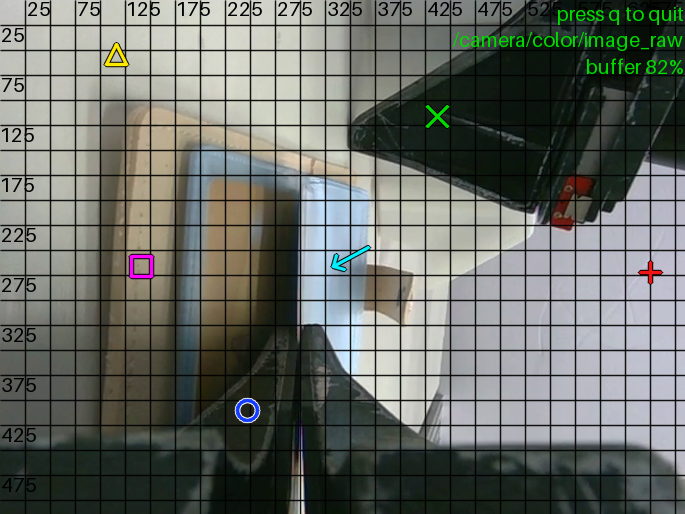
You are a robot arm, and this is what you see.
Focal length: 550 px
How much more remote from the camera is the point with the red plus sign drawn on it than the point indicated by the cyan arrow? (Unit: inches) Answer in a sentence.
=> Depth-wise, the point with the red plus sign drawn on it exceeds the point indicated by the cyan arrow by 22.0 inches.
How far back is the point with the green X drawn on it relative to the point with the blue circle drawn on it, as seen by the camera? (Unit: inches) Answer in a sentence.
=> Relative to the camera, the point with the green X drawn on it is deeper than the point with the blue circle drawn on it by 4.8 inches.
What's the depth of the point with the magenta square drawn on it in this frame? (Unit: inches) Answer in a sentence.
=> The camera is separated from the point with the magenta square drawn on it by 3.9 inches.
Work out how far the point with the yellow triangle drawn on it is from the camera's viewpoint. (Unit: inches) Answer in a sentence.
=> The depth of the point with the yellow triangle drawn on it is 3.7 inches.
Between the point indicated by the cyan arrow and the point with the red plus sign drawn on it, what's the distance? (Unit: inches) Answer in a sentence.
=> The distance separating the point indicated by the cyan arrow and the point with the red plus sign drawn on it is roughly 27.3 inches.
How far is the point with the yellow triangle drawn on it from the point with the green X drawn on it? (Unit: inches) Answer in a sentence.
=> The real-world distance between the point with the yellow triangle drawn on it and the point with the green X drawn on it is approximately 5.4 inches.
